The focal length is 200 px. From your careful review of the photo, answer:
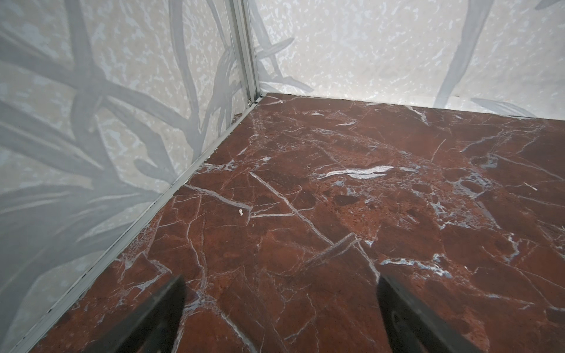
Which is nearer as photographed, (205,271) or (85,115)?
(205,271)

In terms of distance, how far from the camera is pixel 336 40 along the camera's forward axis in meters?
0.369

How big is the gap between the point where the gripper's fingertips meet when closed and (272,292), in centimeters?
8.6

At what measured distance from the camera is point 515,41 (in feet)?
0.948

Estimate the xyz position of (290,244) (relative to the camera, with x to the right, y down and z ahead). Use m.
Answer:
(0.009, 0.064, 0.197)

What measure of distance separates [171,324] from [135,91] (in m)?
0.281

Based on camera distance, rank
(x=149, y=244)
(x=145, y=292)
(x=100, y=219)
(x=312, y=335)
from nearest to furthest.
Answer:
(x=312, y=335)
(x=145, y=292)
(x=149, y=244)
(x=100, y=219)

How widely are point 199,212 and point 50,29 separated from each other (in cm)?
21.1

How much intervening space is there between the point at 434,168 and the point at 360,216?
124 mm

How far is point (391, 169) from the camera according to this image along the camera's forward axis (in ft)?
0.832

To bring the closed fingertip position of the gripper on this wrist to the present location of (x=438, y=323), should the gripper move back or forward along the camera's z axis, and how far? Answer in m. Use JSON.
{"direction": "back", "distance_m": 0.030}

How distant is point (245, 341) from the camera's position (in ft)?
0.484

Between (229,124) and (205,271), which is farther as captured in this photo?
(229,124)

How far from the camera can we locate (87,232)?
0.240 m

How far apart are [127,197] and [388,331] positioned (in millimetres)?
324

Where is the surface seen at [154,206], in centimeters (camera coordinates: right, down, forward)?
(-19.7, 4.5, 30.7)

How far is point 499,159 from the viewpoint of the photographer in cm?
24.9

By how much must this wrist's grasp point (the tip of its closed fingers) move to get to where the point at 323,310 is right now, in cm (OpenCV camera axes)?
(3.4, 4.9, 6.2)

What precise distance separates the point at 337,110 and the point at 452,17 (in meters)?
0.202

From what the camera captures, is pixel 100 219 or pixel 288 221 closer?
pixel 288 221

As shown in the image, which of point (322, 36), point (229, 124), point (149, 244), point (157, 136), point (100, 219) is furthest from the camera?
point (229, 124)

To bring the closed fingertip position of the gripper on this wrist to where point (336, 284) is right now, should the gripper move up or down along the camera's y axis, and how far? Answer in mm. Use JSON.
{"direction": "down", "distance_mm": 36}

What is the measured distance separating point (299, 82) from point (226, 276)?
395mm

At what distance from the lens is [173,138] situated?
326mm

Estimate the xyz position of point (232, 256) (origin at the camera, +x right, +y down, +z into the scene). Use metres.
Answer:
(-0.048, 0.074, 0.193)

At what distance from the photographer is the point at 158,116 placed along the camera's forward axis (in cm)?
29.7

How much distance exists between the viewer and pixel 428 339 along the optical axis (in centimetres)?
6.5
